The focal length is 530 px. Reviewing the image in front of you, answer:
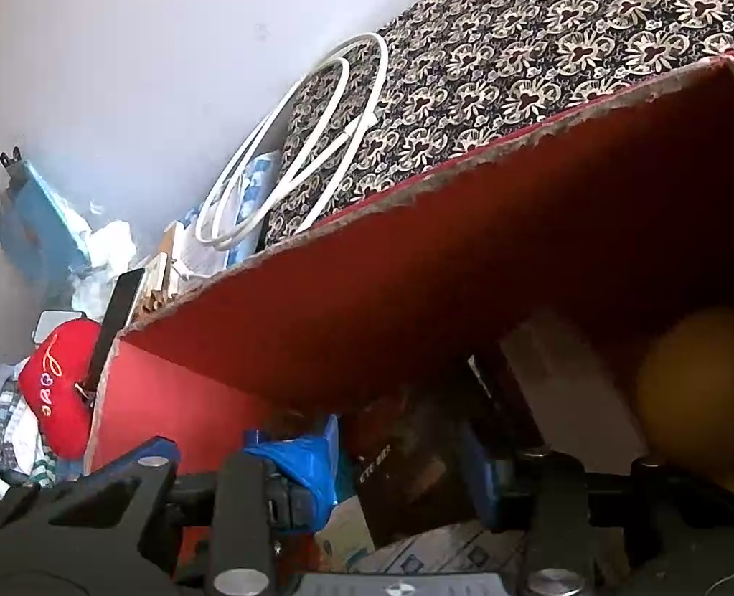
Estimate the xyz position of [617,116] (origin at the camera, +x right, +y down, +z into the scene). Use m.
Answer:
(0.054, -0.040, 0.102)

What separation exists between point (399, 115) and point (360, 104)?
6.1 cm

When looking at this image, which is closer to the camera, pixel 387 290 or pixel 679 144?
pixel 679 144

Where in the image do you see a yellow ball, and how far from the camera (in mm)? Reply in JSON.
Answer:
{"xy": [712, 387], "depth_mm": 125}

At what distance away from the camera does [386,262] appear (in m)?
0.165

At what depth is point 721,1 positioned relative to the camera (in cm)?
22.4

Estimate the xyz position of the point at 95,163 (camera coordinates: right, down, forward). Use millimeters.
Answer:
(-392, -191, 684)

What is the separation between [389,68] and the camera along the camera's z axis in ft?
1.456

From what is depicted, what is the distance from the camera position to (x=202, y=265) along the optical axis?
0.553 meters

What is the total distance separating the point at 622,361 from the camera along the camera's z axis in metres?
0.167

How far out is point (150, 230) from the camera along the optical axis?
0.793 m

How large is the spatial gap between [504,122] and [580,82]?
0.180 feet

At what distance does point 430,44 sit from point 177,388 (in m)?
0.337

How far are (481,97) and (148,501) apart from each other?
0.331 meters

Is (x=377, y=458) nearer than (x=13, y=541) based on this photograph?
No

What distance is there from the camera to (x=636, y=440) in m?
0.138

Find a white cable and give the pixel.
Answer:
[296,159]

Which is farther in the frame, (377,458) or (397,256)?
(377,458)

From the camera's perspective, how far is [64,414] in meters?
0.584
